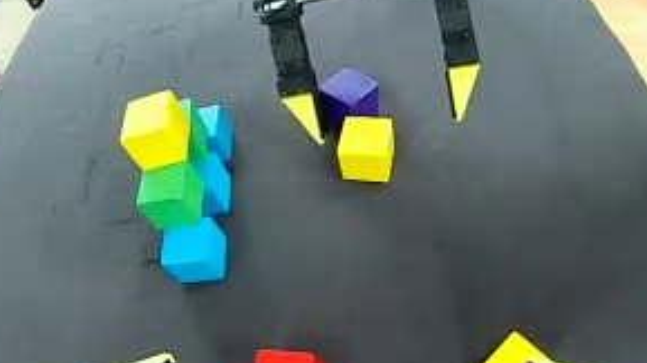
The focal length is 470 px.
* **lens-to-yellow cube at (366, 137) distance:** 0.292 m.
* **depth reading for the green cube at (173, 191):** 0.253 m.
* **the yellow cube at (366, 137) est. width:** 0.034 m.
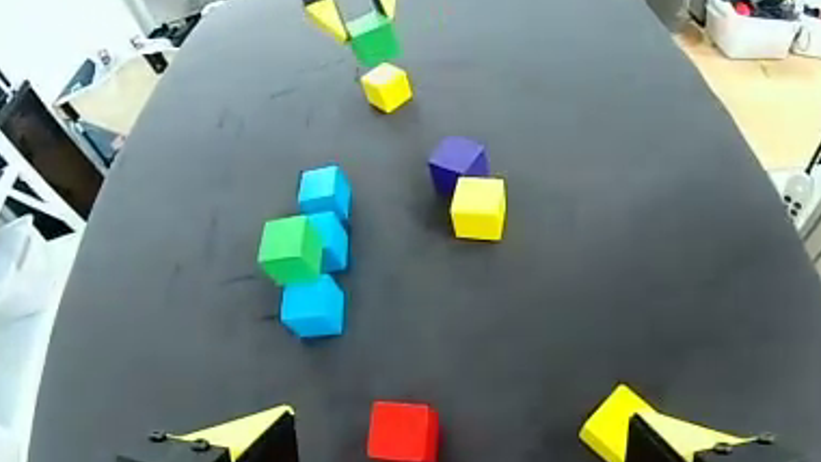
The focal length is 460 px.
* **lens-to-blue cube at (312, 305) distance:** 0.266 m.
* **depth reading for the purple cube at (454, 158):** 0.313 m.
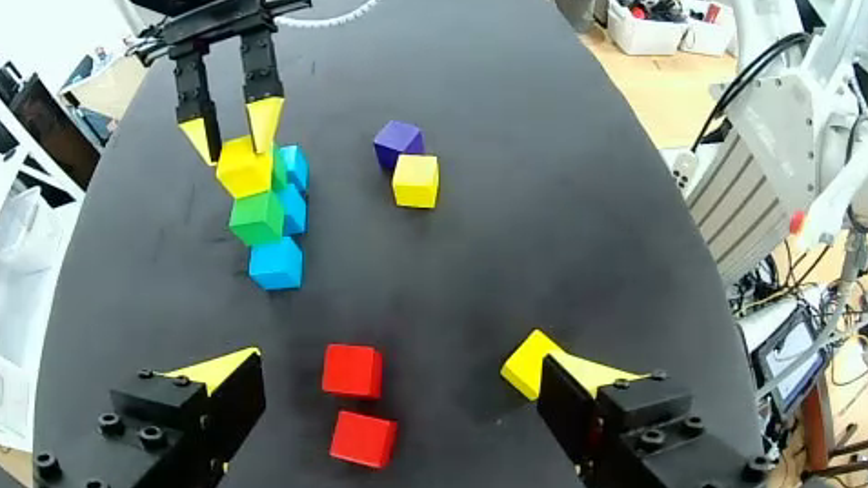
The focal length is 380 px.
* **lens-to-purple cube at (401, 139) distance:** 0.312 m.
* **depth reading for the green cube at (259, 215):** 0.252 m.
